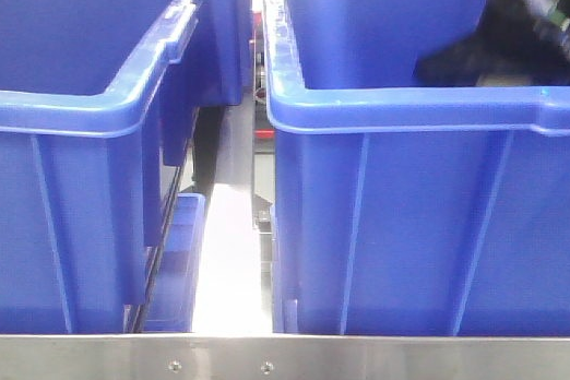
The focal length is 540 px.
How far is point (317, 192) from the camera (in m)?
0.280
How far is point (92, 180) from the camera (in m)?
0.279
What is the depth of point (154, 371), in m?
0.338
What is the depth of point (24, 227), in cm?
29.9
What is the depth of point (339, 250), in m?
0.300
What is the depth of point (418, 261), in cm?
30.4
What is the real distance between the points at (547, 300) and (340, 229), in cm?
13.5
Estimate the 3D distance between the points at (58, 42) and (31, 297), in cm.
34.5
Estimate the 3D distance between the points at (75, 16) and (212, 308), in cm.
36.8
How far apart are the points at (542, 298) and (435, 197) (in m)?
0.101
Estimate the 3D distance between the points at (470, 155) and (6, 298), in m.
0.275
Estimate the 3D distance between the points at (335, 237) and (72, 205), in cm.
14.2
